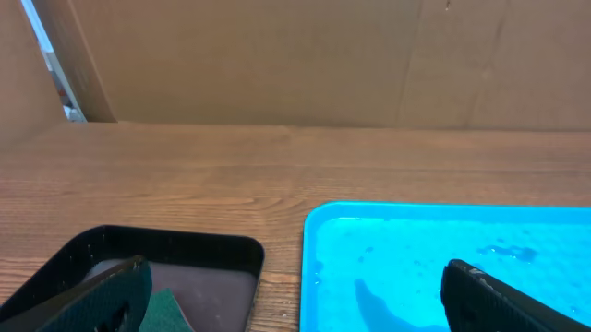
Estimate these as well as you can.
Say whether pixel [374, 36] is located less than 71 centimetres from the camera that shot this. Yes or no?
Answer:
Yes.
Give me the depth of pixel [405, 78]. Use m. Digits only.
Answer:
0.558
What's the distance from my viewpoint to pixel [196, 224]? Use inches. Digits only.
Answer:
14.3
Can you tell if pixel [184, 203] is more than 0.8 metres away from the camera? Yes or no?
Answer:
No.
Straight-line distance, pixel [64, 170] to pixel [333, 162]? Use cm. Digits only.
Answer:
43.7
